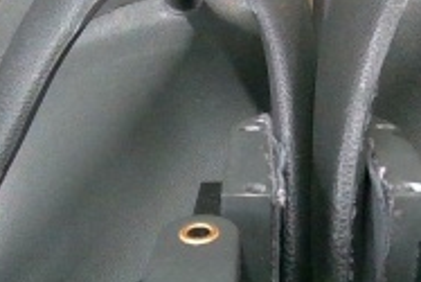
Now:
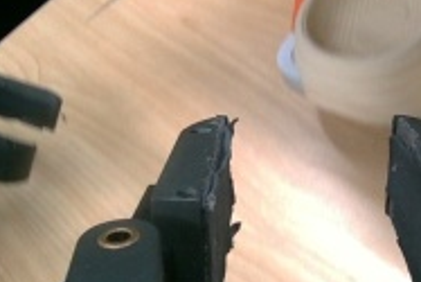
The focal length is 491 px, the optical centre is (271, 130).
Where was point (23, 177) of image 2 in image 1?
out of view
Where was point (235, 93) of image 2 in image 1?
out of view
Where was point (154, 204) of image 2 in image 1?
on the gripper
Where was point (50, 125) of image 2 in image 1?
out of view
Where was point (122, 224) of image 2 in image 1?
on the gripper
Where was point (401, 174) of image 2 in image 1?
on the gripper
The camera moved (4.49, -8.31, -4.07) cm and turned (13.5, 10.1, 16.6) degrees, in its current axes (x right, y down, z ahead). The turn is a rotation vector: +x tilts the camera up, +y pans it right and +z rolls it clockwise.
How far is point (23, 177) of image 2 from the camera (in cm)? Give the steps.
In image 1: out of view, so can't triangulate
Estimated depth ≈ 23.9 cm
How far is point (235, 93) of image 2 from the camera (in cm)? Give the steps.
In image 1: out of view, so can't triangulate
Estimated depth ≈ 32.2 cm
